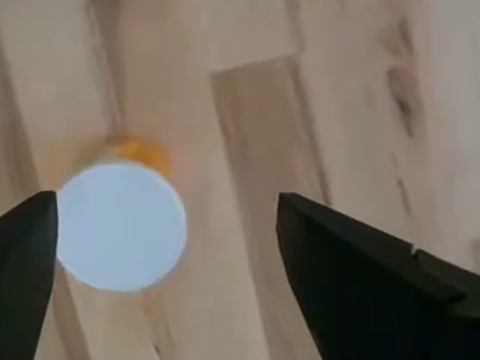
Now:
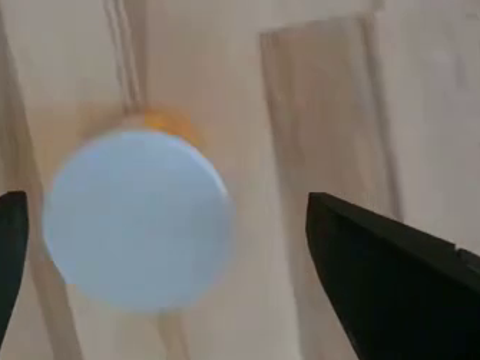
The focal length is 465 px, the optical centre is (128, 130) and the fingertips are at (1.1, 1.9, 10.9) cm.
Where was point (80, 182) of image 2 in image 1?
[77, 197]
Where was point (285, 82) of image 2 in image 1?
[234, 111]
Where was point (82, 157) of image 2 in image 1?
[77, 177]
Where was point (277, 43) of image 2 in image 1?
[224, 81]
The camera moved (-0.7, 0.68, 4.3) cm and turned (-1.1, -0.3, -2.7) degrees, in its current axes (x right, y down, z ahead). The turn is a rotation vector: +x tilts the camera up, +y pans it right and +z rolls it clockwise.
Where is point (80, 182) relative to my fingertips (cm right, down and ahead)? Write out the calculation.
Same point in image 1: (77, 197)
Lens distortion: small
With the camera's turn undone = (77, 197) rotated by (1.1, 0.3, 2.7) degrees = (77, 185)
Shift in x = 77 - 80 = -3 px, too small to triangulate
Estimated depth ~ 10.2 cm
Right of the camera = (x - centre x) * depth / focal length = (80 - 128) * 10.2 / 465 = -1.1 cm
Down from the camera = (y - centre y) * depth / focal length = (182 - 130) * 10.2 / 465 = 1.1 cm
From the fingertips = (right, down, depth) - fingertips = (-1.1, 1.1, 10.2) - (1.1, 1.9, 10.9) = (-2.2, -0.8, -0.7) cm
Is that point where the fingertips would close? maybe
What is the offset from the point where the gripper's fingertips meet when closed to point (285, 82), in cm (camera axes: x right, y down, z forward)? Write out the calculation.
Same point in image 1: (234, 111)
Lens distortion: small
With the camera's turn undone = (234, 111) rotated by (1.1, 0.3, 2.7) degrees = (238, 107)
Shift in x = 238 - 285 = -47 px
Pixels from centre = 238 - 128 = 110 px
Depth = (focal length * move right - pixels from centre * move ahead) / shift = (465 * (-0.7) - 110 * 4.3) / (-47) = (-325.5 - 473) / (-47) = -798.5 / (-47) = 17.0 cm
Right of the camera = (x - centre x) * depth / focal length = (285 - 128) * 17.0 / 465 = 5.7 cm
Down from the camera = (y - centre y) * depth / focal length = (82 - 130) * 17.0 / 465 = -1.8 cm
From the fingertips = (right, down, depth) - fingertips = (5.7, -1.8, 17.0) - (1.1, 1.9, 10.9) = (4.6, -3.7, 6.1) cm
Is that point where the fingertips would close? no
